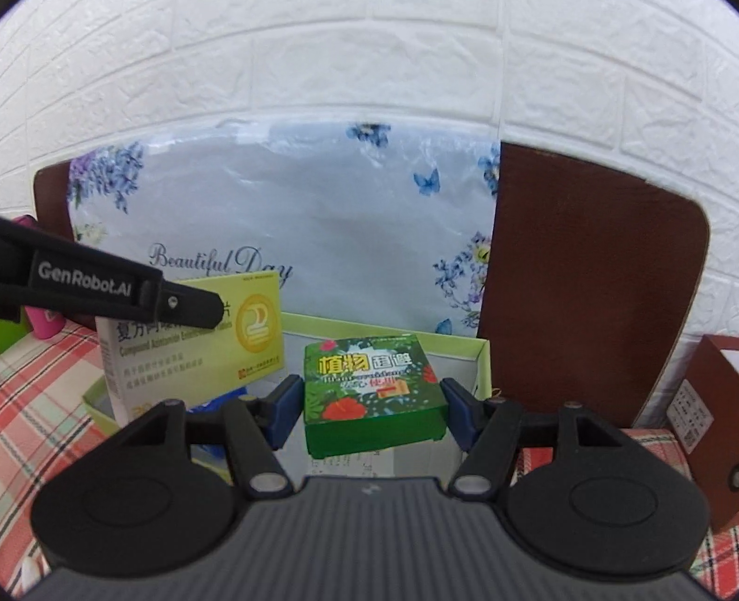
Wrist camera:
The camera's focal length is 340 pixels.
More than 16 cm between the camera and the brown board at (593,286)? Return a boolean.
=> true
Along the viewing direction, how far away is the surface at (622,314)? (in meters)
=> 0.239 m
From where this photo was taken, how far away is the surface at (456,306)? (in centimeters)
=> 26.9 cm
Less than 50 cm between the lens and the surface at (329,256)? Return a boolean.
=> true
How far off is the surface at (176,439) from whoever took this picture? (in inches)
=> 2.6 in
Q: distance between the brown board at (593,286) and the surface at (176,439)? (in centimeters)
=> 28.4 cm
